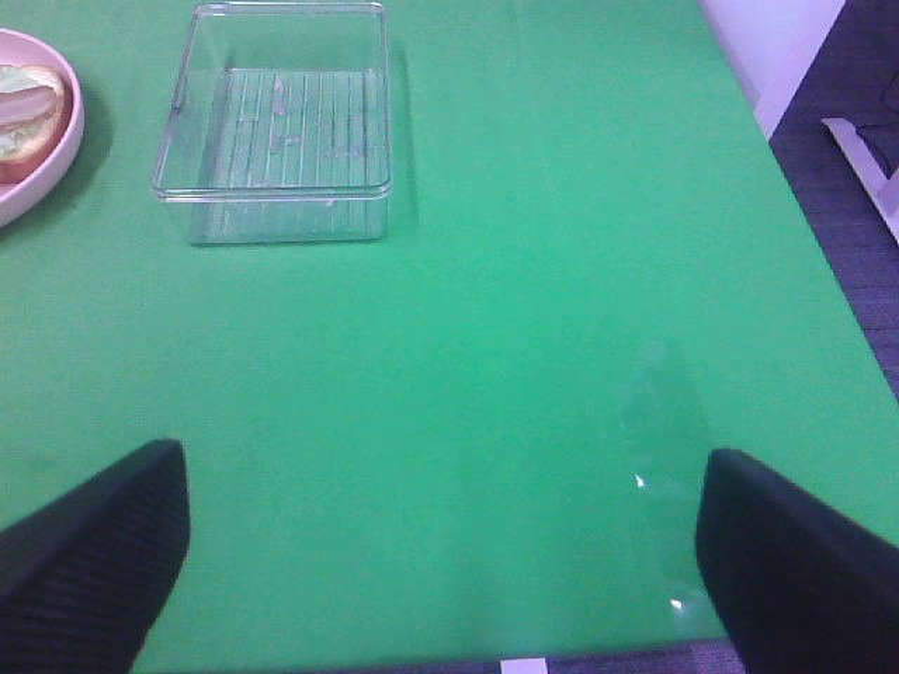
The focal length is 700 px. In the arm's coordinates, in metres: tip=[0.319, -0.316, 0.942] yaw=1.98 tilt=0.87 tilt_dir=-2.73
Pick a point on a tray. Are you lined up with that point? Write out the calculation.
Tray: at (274, 118)
Going straight down, the gripper lands at: (438, 622)
Offset right in the picture ~ -0.115 m
Offset up in the picture ~ 0.327 m
Picture right, in the arm's axes = (cos(yaw), sin(yaw)) = (cos(1.98), sin(1.98)) = (-0.398, 0.917)
Picture up, in the arm's axes = (-sin(yaw), cos(yaw)) = (-0.917, -0.398)
Move = offset right * picture right + offset up * picture up = -0.115 * (-0.398, 0.917) + 0.327 * (-0.917, -0.398) = (-0.254, -0.236) m
Goal = tip + move = (0.319, -0.316) + (-0.254, -0.236) = (0.065, -0.552) m
Distance to move = sqrt((-0.254)**2 + (-0.236)**2) = 0.347 m
Lined up (within 0.02 m)? 0.347 >= 0.02, so no
